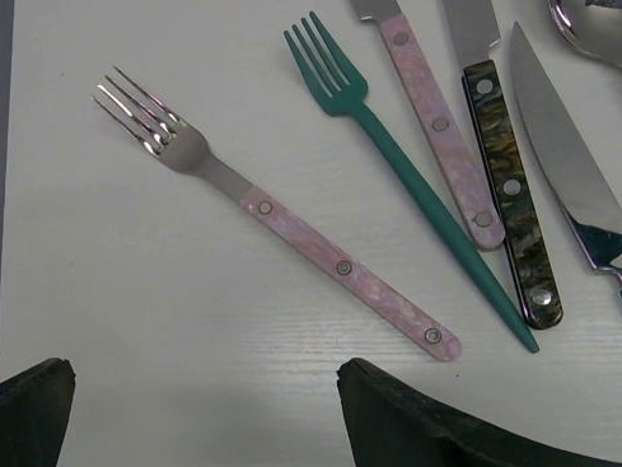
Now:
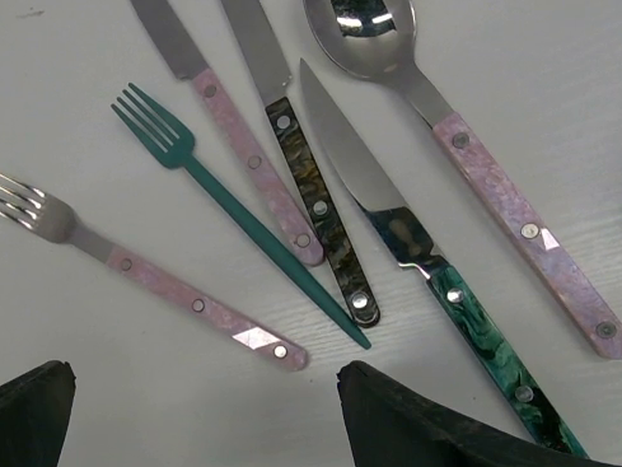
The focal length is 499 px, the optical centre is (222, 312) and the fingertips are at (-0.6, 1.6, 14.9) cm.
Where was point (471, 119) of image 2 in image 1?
out of view
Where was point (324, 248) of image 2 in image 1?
[508, 232]
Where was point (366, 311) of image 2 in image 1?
[547, 310]
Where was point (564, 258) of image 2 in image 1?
out of view
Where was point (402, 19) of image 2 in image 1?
out of view
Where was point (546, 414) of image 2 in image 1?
out of view
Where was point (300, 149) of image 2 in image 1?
[499, 119]
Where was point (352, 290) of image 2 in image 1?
[534, 284]
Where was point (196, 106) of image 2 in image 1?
[376, 53]
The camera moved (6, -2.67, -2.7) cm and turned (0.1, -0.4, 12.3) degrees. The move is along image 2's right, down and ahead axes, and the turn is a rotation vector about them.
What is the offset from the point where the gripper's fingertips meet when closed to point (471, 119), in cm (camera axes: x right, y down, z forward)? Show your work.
Match in image 1: out of view, so can't triangulate
Depth ~ 21.0 cm
Right of the camera = (x - centre x) * depth / focal length = (471 - 222) * 21.0 / 499 = 10.5 cm
Down from the camera = (y - centre y) * depth / focal length = (119 - 312) * 21.0 / 499 = -8.1 cm
Offset = (right, down, depth) - fingertips = (10.5, -8.1, 21.0) - (-0.6, 1.6, 14.9) = (11.1, -9.7, 6.1) cm
If I closed now, would that point be between the fingertips? no
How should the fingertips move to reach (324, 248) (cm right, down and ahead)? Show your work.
Match in image 1: (508, 232)
Lens distortion: small
Without the rotation = (508, 232) rotated by (-0.1, 0.4, -12.3) degrees = (489, 173)
Parallax in x = 489 - 324 = 165 px
Pixels from centre = 489 - 222 = 267 px
Depth = (focal length * move right - pixels from centre * move ahead) / parallax = (499 * 6 - 267 * (-2.7)) / 165 = (2994 - (-720.9)) / 165 = 3714.9 / 165 = 22.5 cm
Right of the camera = (x - centre x) * depth / focal length = (324 - 222) * 22.5 / 499 = 4.6 cm
Down from the camera = (y - centre y) * depth / focal length = (248 - 312) * 22.5 / 499 = -2.9 cm
Offset = (right, down, depth) - fingertips = (4.6, -2.9, 22.5) - (-0.6, 1.6, 14.9) = (5.2, -4.5, 7.6) cm
If I closed now, would that point be between the fingertips? no
